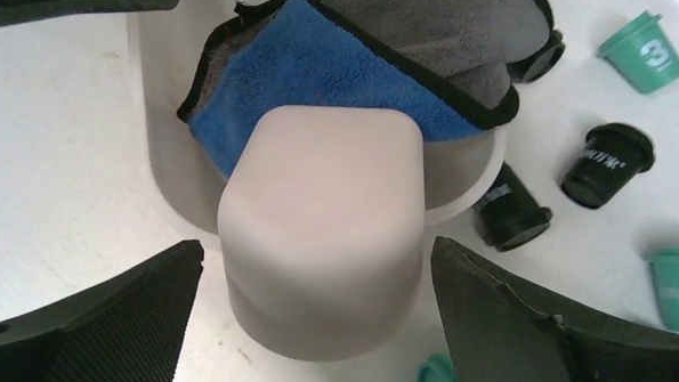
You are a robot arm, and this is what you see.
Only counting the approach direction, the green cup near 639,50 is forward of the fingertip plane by 0.160 meters.
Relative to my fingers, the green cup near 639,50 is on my right.
